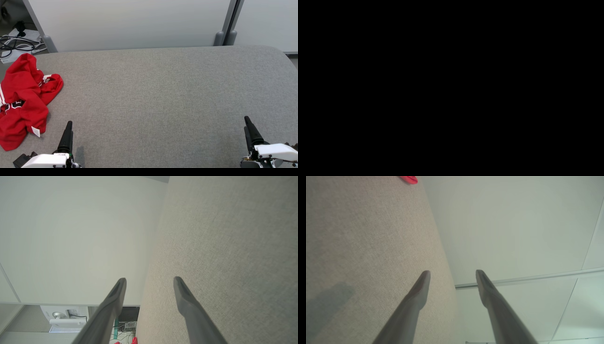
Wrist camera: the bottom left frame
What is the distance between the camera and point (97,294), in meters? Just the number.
0.911

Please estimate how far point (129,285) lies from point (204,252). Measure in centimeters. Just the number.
80.0

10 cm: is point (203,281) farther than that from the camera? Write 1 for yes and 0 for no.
1

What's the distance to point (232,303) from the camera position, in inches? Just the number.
4.8

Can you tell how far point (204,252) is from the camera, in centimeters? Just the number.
16.6

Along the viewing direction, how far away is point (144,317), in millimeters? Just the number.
469

